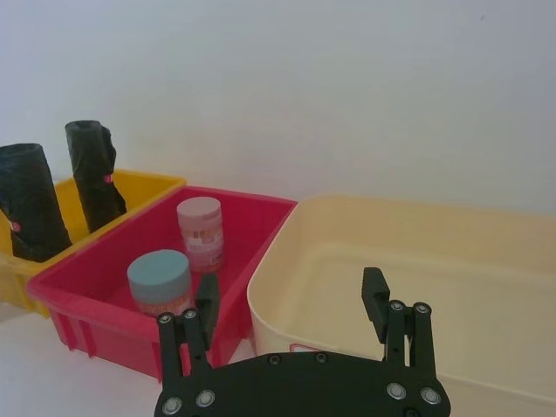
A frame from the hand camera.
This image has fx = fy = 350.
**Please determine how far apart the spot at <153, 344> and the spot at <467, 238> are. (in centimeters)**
35.5 cm

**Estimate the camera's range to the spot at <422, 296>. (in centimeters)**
37.2 cm

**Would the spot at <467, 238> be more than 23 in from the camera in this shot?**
no

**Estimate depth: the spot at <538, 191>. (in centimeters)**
43.0 cm

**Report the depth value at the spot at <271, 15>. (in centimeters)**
43.6 cm

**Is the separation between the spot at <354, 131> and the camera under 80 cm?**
yes

